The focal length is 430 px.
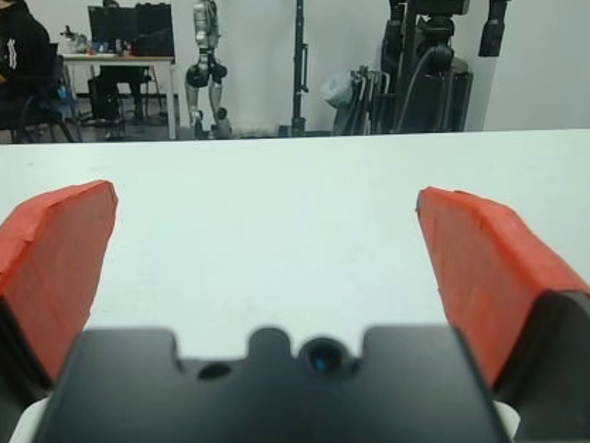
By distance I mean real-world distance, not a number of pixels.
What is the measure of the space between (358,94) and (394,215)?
6.722 ft

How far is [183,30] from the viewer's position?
9.456 ft

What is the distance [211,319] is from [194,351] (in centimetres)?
2.7

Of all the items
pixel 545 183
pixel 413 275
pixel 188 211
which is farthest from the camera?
pixel 545 183

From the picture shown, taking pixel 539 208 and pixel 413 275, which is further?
pixel 539 208

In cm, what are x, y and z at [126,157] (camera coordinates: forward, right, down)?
(57.0, -23.0, -8.7)

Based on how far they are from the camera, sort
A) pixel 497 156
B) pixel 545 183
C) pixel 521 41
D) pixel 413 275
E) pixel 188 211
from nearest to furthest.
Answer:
pixel 413 275 → pixel 188 211 → pixel 545 183 → pixel 497 156 → pixel 521 41

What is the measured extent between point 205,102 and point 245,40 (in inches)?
20.60

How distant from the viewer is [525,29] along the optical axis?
106.10 inches

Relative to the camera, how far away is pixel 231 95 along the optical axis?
3.151 meters

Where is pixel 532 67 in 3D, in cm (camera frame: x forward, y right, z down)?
(277.1, 147.6, -95.8)

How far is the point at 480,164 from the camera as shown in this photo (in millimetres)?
575

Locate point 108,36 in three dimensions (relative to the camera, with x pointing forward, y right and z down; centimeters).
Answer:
(346.6, -154.0, -152.7)

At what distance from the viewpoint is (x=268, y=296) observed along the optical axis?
246 millimetres

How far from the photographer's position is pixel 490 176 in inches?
20.34

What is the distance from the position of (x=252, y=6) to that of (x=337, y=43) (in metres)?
0.630

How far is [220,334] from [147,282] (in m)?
0.073

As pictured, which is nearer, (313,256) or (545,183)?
(313,256)

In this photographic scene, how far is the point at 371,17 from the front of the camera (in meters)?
2.872

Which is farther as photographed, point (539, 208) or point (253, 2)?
point (253, 2)

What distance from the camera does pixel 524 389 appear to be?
8.4 cm

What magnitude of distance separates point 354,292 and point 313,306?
0.100ft

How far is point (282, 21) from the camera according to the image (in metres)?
2.966
